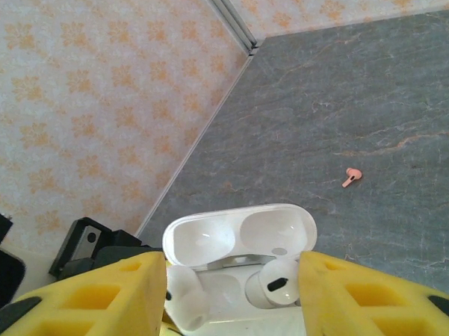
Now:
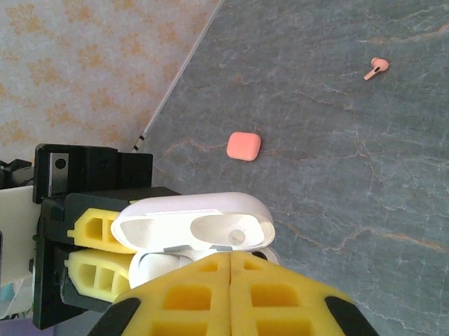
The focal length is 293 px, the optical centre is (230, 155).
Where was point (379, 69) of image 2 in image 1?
[354, 177]
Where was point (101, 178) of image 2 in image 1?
hidden
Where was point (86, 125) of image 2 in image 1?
hidden
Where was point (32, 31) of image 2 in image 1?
[39, 145]
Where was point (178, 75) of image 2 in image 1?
[170, 182]
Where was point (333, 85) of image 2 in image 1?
[316, 192]
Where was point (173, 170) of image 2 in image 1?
hidden
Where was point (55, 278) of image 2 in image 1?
moved
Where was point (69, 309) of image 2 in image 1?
moved
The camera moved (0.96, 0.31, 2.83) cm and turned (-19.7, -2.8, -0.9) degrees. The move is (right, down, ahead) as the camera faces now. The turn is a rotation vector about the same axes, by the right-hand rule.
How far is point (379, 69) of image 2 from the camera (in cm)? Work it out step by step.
In image 1: (354, 177)
Lens distortion: small
With the camera's turn undone = (354, 177) rotated by (19.7, 2.8, 0.9) degrees = (376, 76)
Parallax in y = 76 - 69 = 7 px, too small to triangulate
Depth ~ 37.4 cm
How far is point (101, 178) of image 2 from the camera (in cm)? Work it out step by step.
In image 1: hidden, so can't triangulate
Depth ~ 17.7 cm
